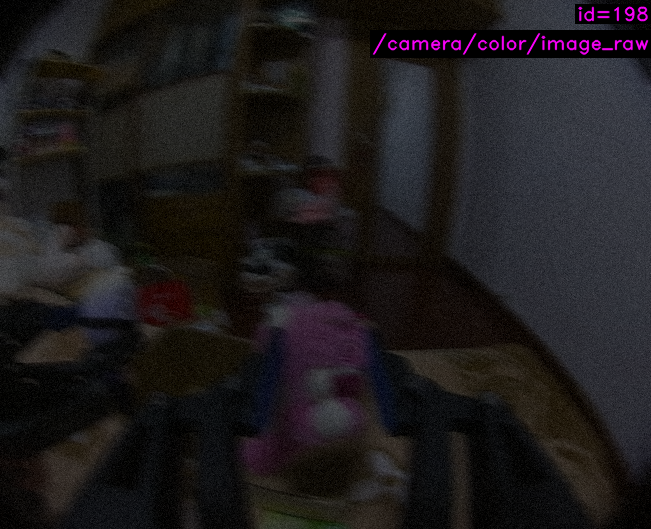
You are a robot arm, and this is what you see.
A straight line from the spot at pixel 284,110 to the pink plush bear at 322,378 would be 1.512 metres long.
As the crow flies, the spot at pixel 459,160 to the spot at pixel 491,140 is 0.403 metres.
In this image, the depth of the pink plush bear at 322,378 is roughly 0.095 metres.
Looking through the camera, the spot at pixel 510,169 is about 1.119 metres away.
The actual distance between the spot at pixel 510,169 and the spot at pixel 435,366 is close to 1.432 metres.
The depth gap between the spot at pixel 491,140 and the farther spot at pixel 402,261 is 0.753 metres.
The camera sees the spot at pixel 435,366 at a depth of 0.354 metres.
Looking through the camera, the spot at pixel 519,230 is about 1.101 metres away.
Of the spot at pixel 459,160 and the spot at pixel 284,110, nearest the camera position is the spot at pixel 284,110.
